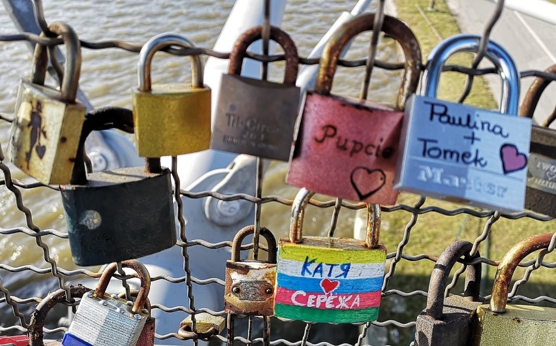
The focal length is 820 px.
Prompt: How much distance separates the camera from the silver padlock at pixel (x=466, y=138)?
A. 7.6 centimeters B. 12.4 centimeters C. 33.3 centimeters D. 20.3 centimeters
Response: C.

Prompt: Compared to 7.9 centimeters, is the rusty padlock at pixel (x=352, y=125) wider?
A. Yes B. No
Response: B.

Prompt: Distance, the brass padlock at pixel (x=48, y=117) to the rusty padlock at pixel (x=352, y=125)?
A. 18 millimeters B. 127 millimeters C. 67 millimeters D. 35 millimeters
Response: B.

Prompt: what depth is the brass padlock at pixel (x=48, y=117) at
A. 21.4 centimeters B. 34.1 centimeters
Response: B.

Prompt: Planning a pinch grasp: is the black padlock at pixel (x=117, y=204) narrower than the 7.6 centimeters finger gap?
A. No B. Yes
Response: B.

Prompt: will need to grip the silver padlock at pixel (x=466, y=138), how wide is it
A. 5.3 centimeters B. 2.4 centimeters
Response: A.

